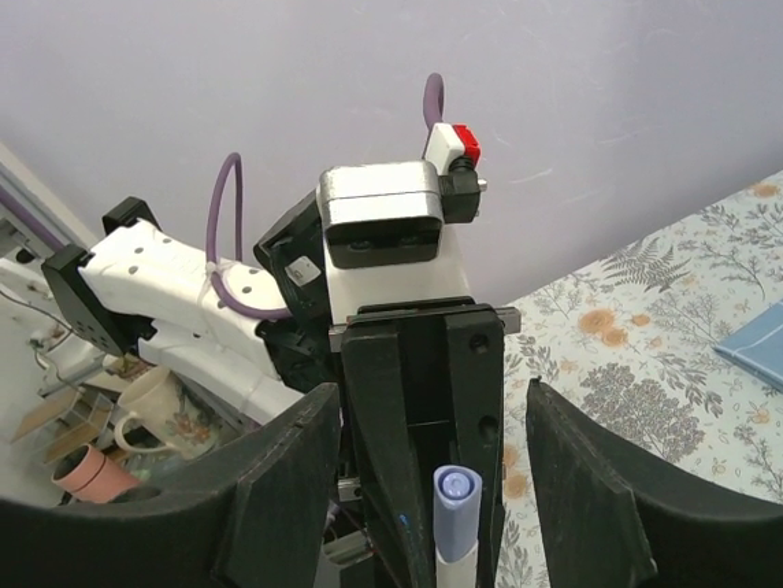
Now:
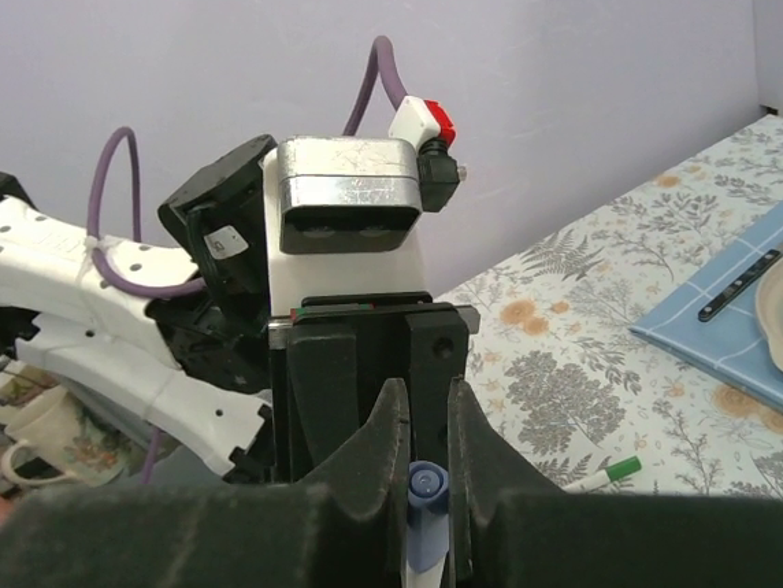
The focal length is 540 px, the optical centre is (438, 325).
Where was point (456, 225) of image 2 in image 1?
[538, 229]
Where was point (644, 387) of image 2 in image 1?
[725, 410]
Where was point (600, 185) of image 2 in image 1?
[690, 192]
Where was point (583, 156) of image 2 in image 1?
[674, 163]
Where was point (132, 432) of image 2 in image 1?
[223, 411]
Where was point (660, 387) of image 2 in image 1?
[743, 412]
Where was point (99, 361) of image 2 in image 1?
[205, 359]
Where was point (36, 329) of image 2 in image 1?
[154, 330]
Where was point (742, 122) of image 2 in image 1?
out of view
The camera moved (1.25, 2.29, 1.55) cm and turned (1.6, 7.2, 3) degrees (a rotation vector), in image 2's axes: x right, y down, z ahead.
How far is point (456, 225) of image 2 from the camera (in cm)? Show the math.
Match in image 1: (538, 229)
Lens distortion: small
Corrected for the turn = (538, 229) rotated by (-1.6, -7.2, -3) degrees = (464, 243)
Disparity in y = 243 - 225 = 18 px
Pixels from centre = 243 - 325 = -82 px
Depth = (focal length * move down - pixels from centre * move ahead) / disparity = (540 * 2.29 - (-82) * 1.55) / 18 = (1236.6 - (-127.1)) / 18 = 1363.7 / 18 = 75.8 cm
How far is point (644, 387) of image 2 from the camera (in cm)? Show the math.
Match in image 1: (725, 410)
Lens distortion: small
Corrected for the turn = (725, 410) rotated by (-1.6, -7.2, -3) degrees = (648, 408)
Disparity in y = 408 - 387 = 21 px
Pixels from centre = 408 - 325 = 83 px
Depth = (focal length * move down - pixels from centre * move ahead) / disparity = (540 * 2.29 - 83 * 1.55) / 21 = (1236.6 - 128.65) / 21 = 1107.95 / 21 = 52.8 cm
